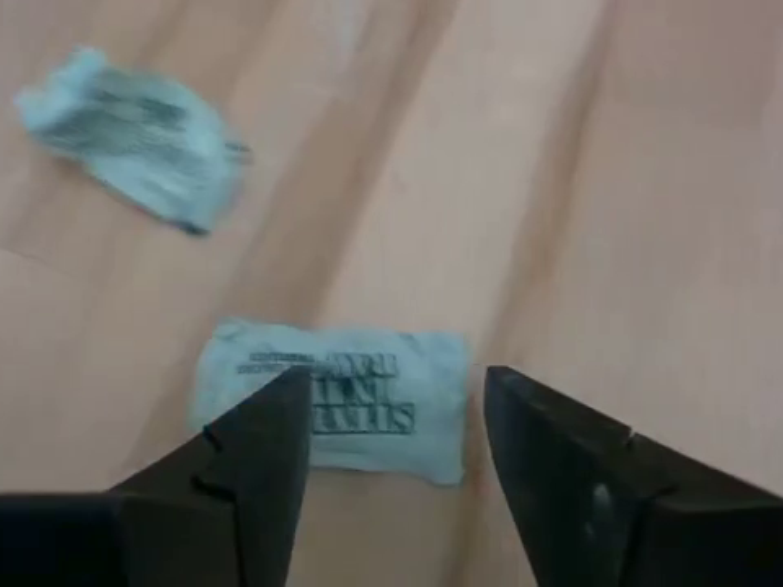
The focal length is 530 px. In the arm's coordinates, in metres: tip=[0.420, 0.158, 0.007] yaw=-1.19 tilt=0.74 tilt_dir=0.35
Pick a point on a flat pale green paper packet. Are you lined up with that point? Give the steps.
Flat pale green paper packet: pixel (335, 400)
Spot straight below the gripper: (395, 394)
Gap right in the image ~ -0.013 m
Gap up in the image ~ -0.001 m
Image right, in the arm's axes = (cos(yaw), sin(yaw)) = (cos(-1.19), sin(-1.19)) = (0.372, -0.928)
Image up, in the arm's axes = (-sin(yaw), cos(yaw)) = (0.928, 0.372)
Move = gap right * image right + gap up * image up = -0.013 * (0.372, -0.928) + (-0.001) * (0.928, 0.372) = (-0.006, 0.012) m
Goal = tip + move = (0.420, 0.158) + (-0.006, 0.012) = (0.414, 0.170) m
Distance to move = sqrt((-0.006)**2 + 0.012**2) = 0.013 m
Lined up (within 0.02 m)? 0.013 < 0.02, so yes
